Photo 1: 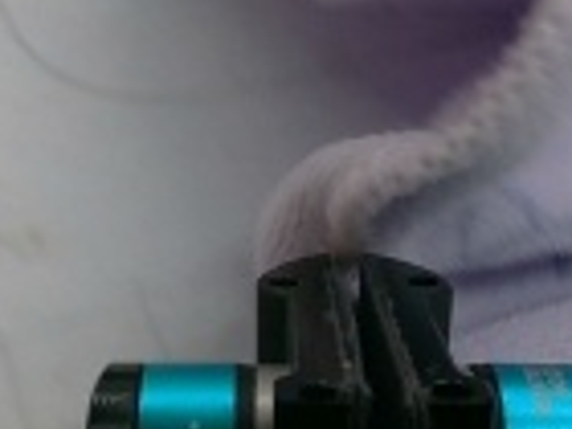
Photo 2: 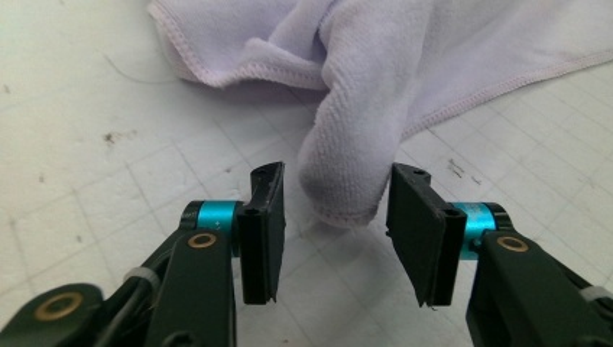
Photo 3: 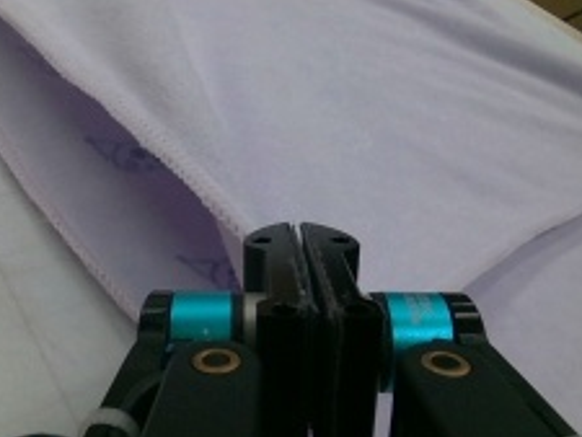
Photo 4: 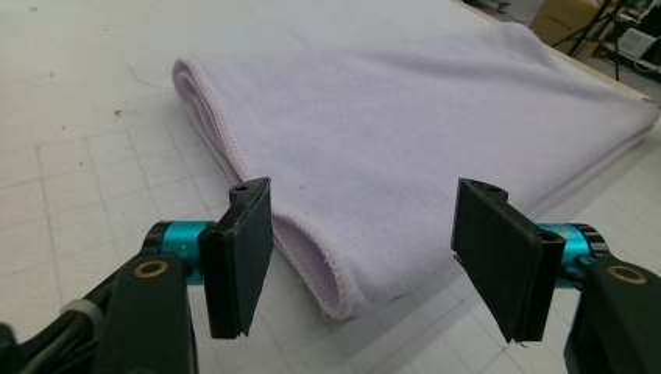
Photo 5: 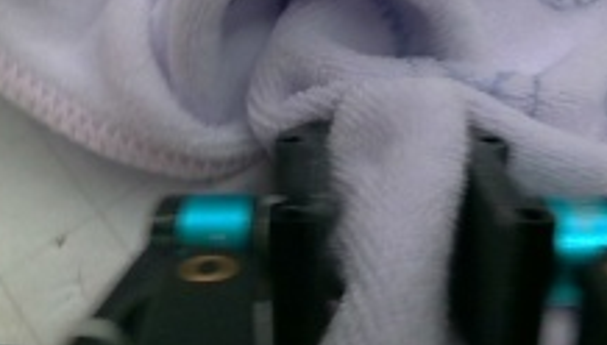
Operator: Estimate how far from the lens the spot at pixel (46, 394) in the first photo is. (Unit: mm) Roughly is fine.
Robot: 112
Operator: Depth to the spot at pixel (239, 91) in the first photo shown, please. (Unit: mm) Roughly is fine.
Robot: 150
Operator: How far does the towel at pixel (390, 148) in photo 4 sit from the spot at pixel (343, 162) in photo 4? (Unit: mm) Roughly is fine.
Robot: 36
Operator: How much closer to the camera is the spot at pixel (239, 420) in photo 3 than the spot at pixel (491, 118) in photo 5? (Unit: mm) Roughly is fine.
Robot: 45
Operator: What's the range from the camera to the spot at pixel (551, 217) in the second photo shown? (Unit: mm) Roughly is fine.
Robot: 127
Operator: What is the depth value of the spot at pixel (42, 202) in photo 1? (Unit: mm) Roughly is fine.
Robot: 131
